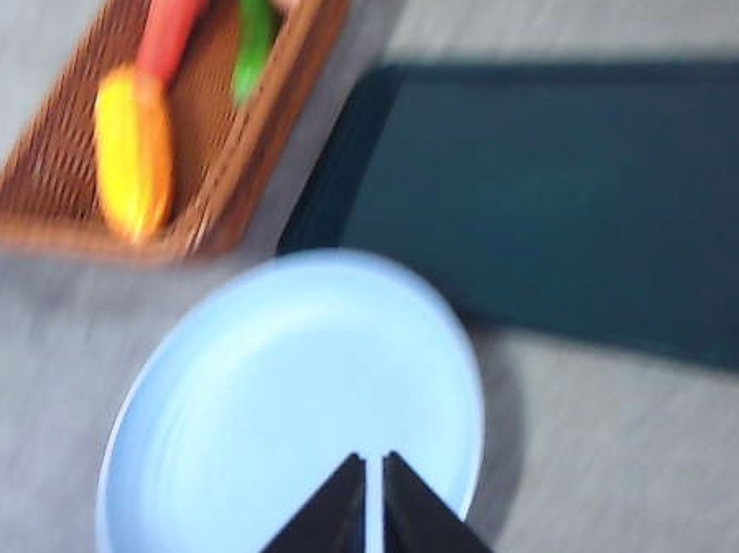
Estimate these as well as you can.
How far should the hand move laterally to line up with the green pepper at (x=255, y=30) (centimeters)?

7.4 cm to the left

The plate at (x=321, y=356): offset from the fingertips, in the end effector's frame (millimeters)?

26 mm to the left / 97 mm down / 243 mm forward

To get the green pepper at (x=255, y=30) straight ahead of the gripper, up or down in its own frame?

up

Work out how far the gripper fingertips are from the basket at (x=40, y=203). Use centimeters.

around 44.4 cm

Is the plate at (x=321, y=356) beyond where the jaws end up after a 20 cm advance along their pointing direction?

yes

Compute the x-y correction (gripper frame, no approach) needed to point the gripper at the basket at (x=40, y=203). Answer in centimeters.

22.0 cm to the left / 5.0 cm down

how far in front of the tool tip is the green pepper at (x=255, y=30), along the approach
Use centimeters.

around 40.6 cm

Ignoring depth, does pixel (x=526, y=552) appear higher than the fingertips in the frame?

no

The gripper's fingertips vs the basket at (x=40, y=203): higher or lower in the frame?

lower

